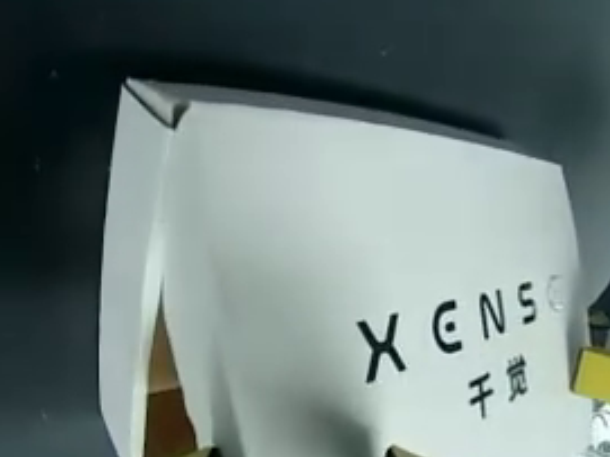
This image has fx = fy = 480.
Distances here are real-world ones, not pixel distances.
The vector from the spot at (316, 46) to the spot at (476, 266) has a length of 3.6 inches.
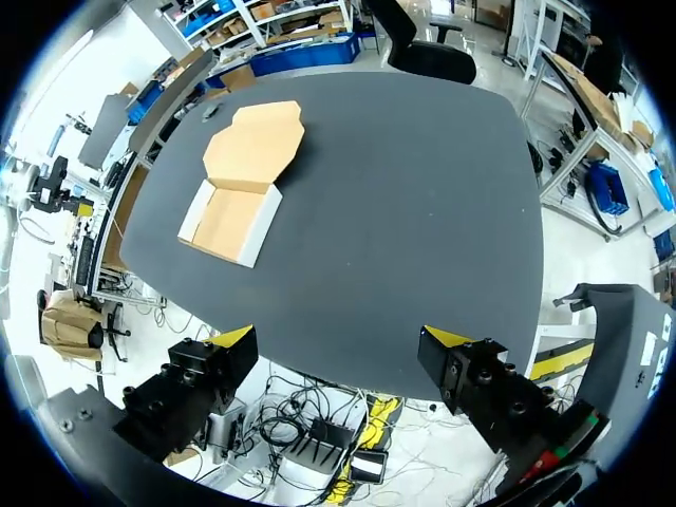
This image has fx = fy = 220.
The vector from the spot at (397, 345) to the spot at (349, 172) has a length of 11.4 inches.
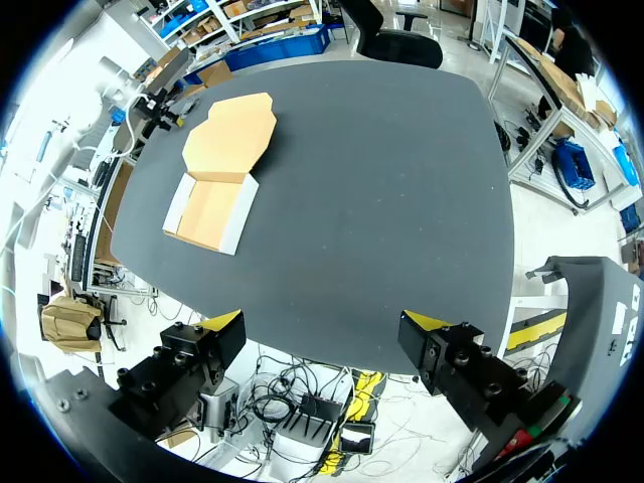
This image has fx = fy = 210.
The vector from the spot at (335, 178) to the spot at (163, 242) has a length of 17.2 inches.
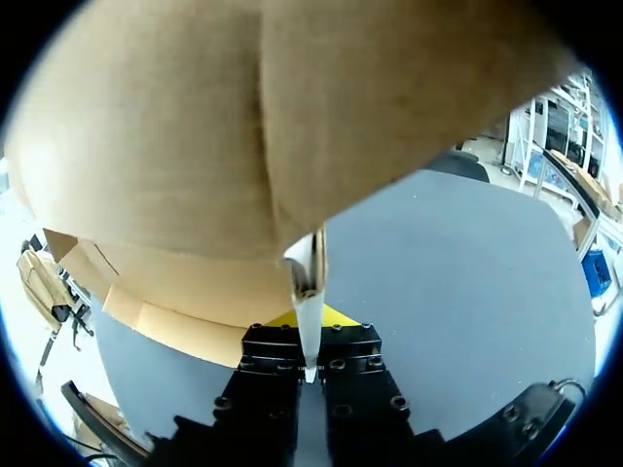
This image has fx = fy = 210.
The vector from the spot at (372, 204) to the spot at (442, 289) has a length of 7.5 inches.
